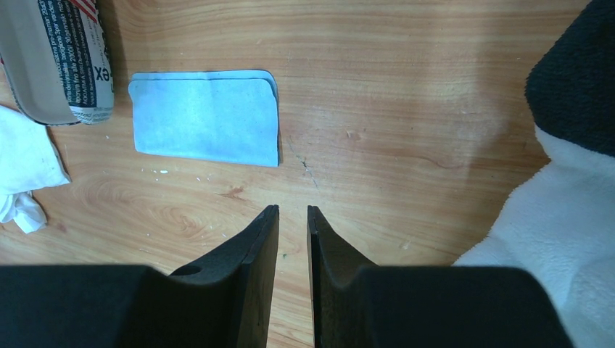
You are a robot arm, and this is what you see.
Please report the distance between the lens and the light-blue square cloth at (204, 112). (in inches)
Approx. 9.6in.
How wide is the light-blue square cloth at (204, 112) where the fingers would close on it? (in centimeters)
Approx. 6.8cm.
